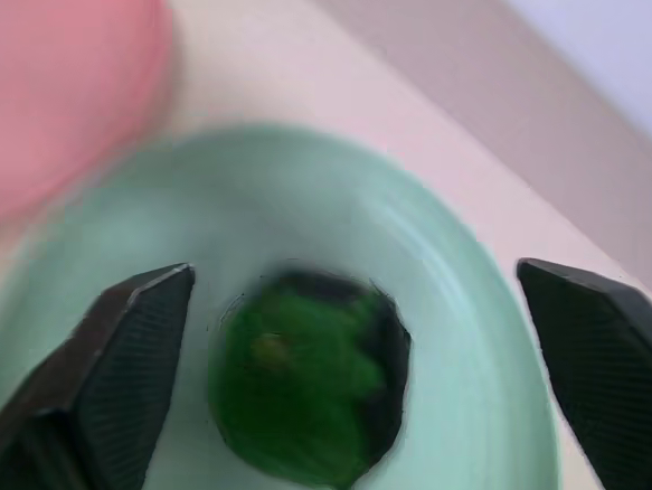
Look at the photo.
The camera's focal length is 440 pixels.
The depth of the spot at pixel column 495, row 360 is 7.6 in.
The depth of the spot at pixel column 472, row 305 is 7.9 in.
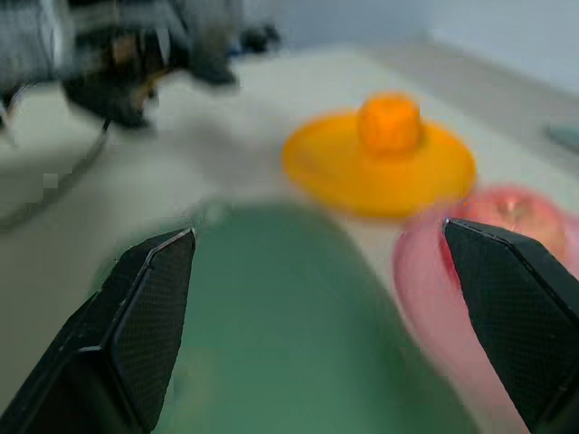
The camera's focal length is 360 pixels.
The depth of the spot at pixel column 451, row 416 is 7.8 in.
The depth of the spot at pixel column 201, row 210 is 13.8 in.
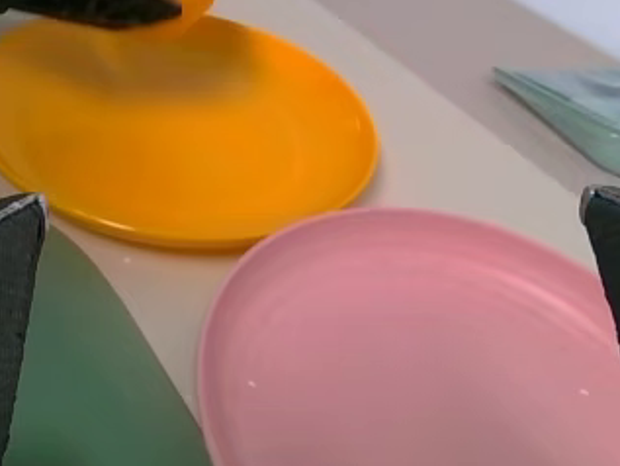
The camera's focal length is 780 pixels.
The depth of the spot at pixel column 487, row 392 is 11.6 in.
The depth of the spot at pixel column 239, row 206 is 13.6 in.
